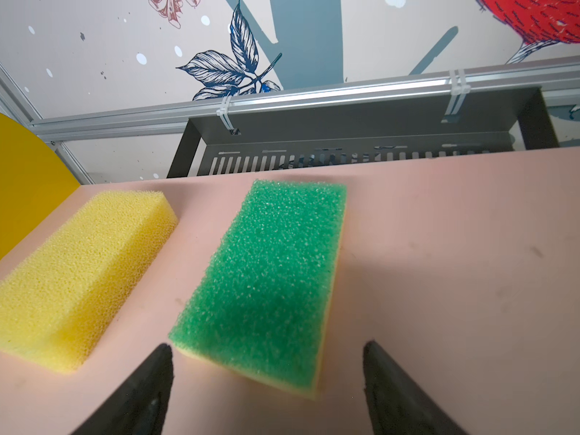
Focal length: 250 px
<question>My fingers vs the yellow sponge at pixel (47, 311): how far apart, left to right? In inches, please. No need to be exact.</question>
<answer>left 4in</answer>
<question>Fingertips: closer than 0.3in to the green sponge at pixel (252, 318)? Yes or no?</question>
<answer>no</answer>
